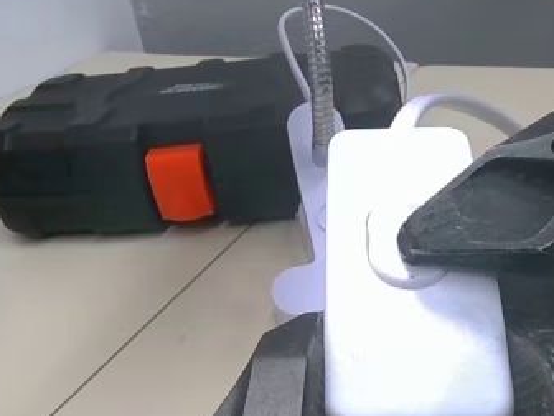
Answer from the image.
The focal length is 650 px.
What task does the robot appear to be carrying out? It seems to be pressing or handling the round button on a white device.
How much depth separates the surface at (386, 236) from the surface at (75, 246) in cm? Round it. 30 centimeters
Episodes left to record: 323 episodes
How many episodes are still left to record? 323 episodes
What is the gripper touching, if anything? a white device with a rounded button
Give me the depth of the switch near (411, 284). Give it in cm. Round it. 8 centimeters
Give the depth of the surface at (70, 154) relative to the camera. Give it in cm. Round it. 36 centimeters
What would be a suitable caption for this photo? A robot gripper works at a white device beside a black case on a pale tabletop.
